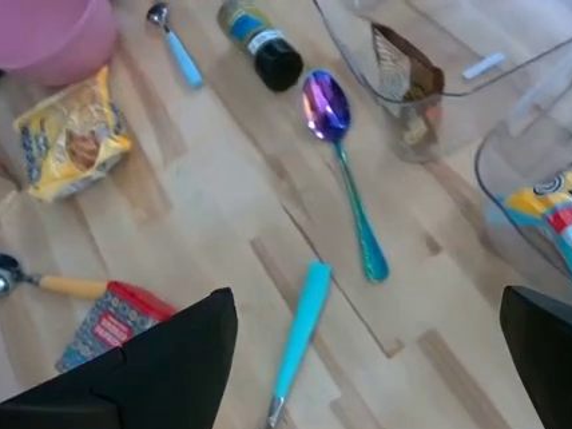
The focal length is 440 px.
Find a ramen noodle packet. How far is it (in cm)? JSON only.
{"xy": [78, 142], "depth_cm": 42.6}
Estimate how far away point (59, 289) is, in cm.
41.8
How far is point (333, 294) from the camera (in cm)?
36.2
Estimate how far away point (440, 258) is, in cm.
35.1
